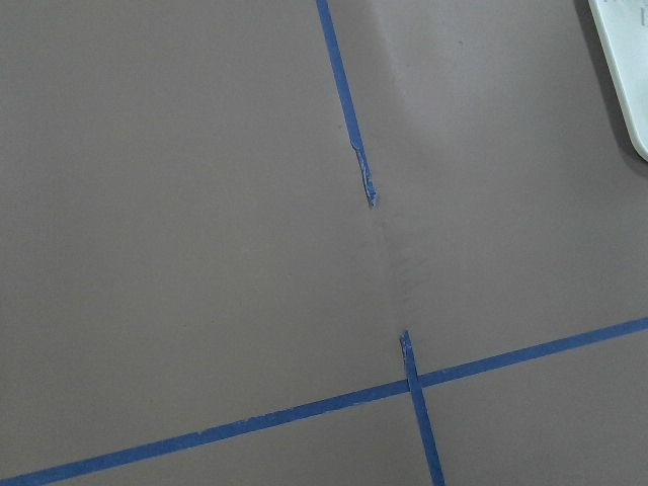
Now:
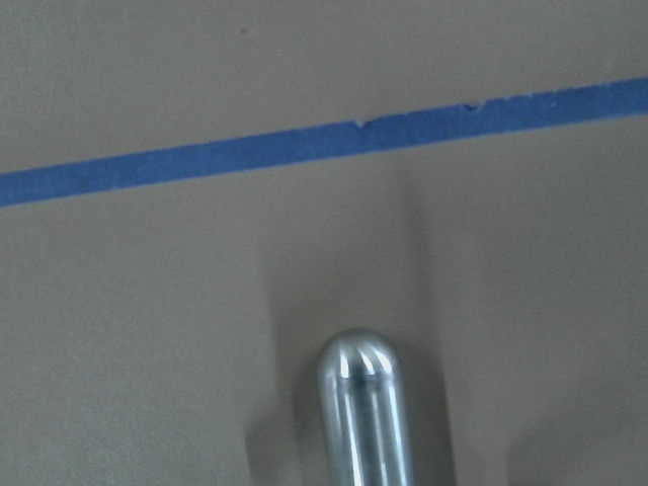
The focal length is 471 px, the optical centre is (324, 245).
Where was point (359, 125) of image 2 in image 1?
[200, 431]
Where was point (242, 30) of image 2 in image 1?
[151, 398]
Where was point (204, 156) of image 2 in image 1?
[134, 452]
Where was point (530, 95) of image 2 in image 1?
[266, 413]
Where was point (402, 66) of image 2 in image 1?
[216, 407]
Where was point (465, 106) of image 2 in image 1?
[241, 420]
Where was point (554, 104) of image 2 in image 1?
[275, 416]
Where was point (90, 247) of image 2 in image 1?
out of view
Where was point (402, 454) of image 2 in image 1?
out of view
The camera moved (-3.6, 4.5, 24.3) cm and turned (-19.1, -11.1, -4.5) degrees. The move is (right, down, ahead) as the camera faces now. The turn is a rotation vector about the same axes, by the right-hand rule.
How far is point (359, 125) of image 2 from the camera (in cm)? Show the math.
Match in image 1: (200, 431)
Lens distortion: small
Without the rotation = (200, 431) rotated by (19.1, 11.1, 4.5) degrees = (293, 256)
Parallax in y = 256 - 125 = 131 px
Pixels from centre = 256 - 245 = 11 px
Depth = (focal length × move down - pixels from centre × move ahead) / parallax = (471 × 4.5 - 11 × 24.3) / 131 = (2119.5 - 267.3) / 131 = 1852.2 / 131 = 14.1 cm
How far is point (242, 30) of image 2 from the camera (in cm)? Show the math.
Match in image 1: (151, 398)
Lens distortion: small
Without the rotation = (151, 398) rotated by (19.1, 11.1, 4.5) degrees = (250, 223)
Parallax in y = 223 - 30 = 193 px
Pixels from centre = 223 - 245 = -22 px
Depth = (focal length × move down - pixels from centre × move ahead) / parallax = (471 × 4.5 - (-22) × 24.3) / 193 = (2119.5 - (-534.6)) / 193 = 2654.1 / 193 = 13.8 cm
